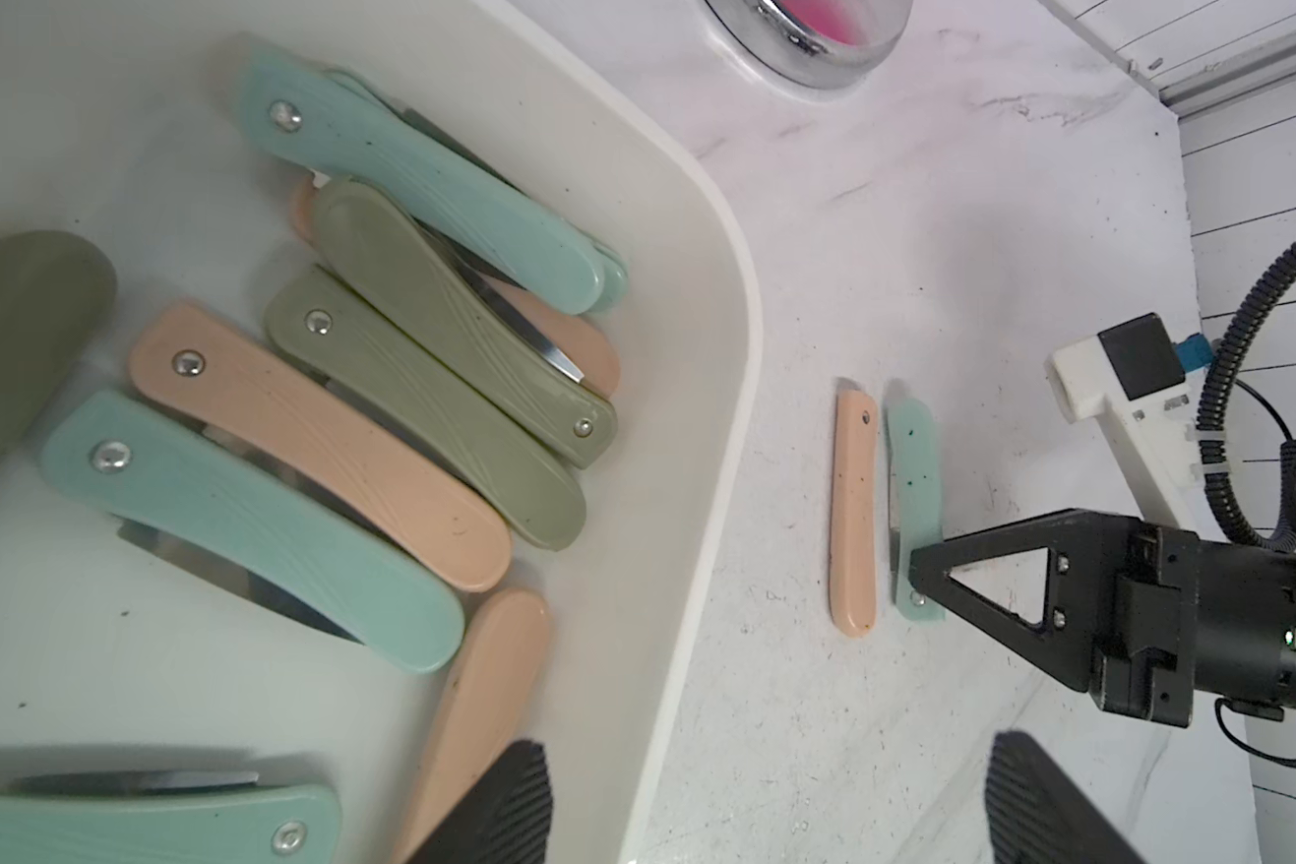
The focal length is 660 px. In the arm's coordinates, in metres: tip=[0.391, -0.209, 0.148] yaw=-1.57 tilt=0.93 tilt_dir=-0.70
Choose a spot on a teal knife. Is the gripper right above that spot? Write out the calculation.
Teal knife: pixel (123, 461)
Where the gripper would land: (472, 649)
Gap right in the image ≈ -0.075 m
Gap up in the image ≈ 0.044 m
Image right, in the arm's axes = (cos(yaw), sin(yaw)) = (cos(-1.57), sin(-1.57)) = (0.001, -1.000)
Image up, in the arm's axes = (-sin(yaw), cos(yaw)) = (1.000, 0.001)
Move = gap right · image right + gap up · image up = -0.075 · (0.001, -1.000) + 0.044 · (1.000, 0.001) = (0.044, 0.075) m
Target = tip + move = (0.391, -0.209) + (0.044, 0.075) = (0.435, -0.134) m
Length of the move = √(0.044² + 0.075²) = 0.087 m
Lined up (within 0.02 m)? 0.087 ≥ 0.02, so no
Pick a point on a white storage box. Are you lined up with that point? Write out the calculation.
White storage box: pixel (18, 99)
Where the gripper would land: (472, 649)
Gap right in the image ≈ -0.096 m
Gap up in the image ≈ 0.102 m
Image right, in the arm's axes = (cos(yaw), sin(yaw)) = (cos(-1.57), sin(-1.57)) = (0.001, -1.000)
Image up, in the arm's axes = (-sin(yaw), cos(yaw)) = (1.000, 0.001)
Move = gap right · image right + gap up · image up = -0.096 · (0.001, -1.000) + 0.102 · (1.000, 0.001) = (0.102, 0.096) m
Target = tip + move = (0.391, -0.209) + (0.102, 0.096) = (0.493, -0.113) m
Length of the move = √(0.102² + 0.096²) = 0.140 m
Lined up (within 0.02 m)? 0.140 ≥ 0.02, so no
